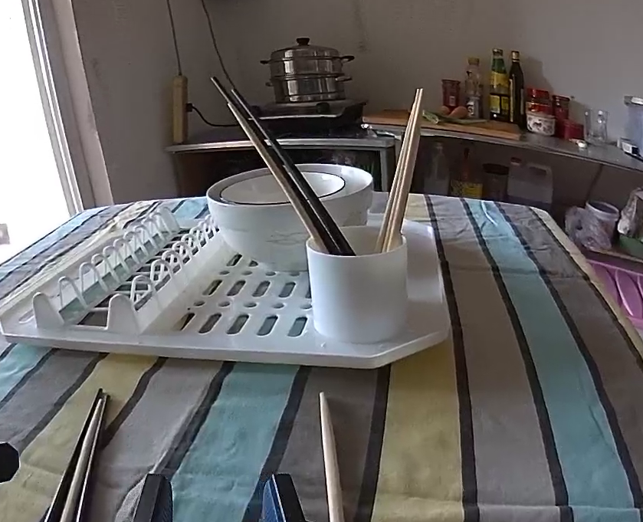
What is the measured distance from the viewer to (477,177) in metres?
1.542

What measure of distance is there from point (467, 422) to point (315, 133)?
1200mm

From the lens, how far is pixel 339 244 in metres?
0.333

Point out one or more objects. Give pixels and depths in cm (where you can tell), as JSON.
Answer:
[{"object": "pink bin", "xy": [639, 302]}, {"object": "dark chopsticks", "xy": [80, 478], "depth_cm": 20.5}]

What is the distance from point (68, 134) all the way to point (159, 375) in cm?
119.8

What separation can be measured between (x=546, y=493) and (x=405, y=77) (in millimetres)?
1619

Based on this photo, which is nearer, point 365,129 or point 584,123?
point 365,129

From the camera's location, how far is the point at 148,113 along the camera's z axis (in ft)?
4.545

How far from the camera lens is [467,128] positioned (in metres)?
1.200

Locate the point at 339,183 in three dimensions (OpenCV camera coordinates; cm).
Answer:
(1.9, -7.4, 45.1)

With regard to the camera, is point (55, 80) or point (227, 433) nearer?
point (227, 433)

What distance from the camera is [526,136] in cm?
122.9

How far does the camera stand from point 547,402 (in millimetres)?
265

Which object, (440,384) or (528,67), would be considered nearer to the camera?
(440,384)

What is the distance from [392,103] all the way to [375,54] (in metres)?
0.191

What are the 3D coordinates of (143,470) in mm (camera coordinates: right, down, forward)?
(-91, 108, 216)

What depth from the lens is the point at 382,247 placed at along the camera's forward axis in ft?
1.072

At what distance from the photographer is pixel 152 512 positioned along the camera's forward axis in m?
0.086
